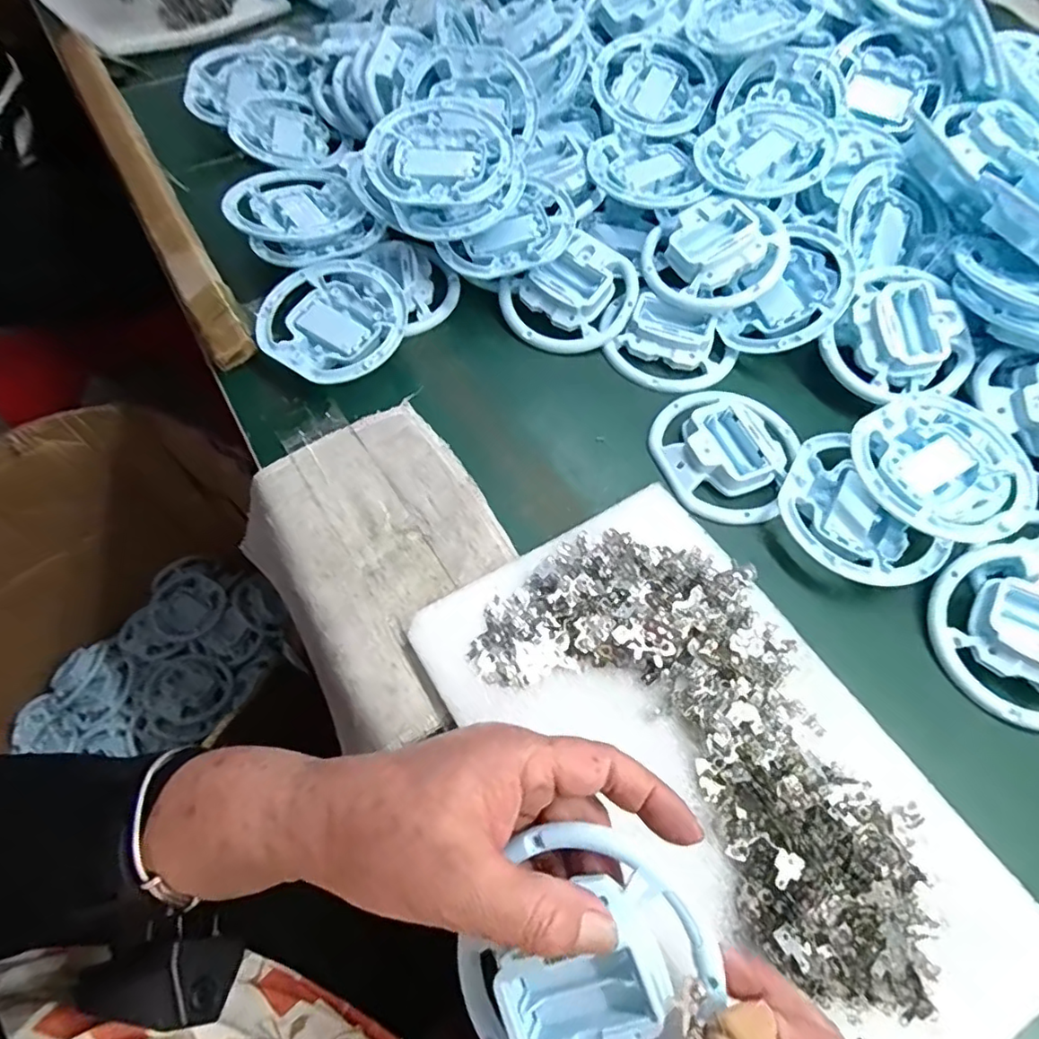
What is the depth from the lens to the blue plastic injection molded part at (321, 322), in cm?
43.0
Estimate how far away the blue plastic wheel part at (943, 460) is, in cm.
37.2
